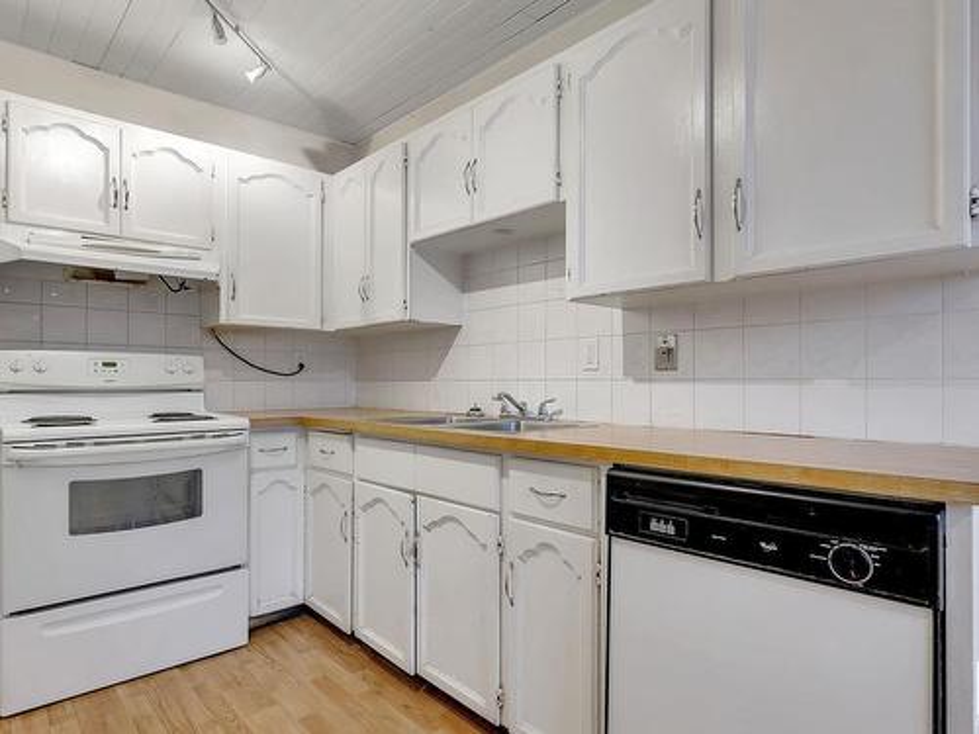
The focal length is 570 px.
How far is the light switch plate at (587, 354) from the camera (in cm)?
208.6
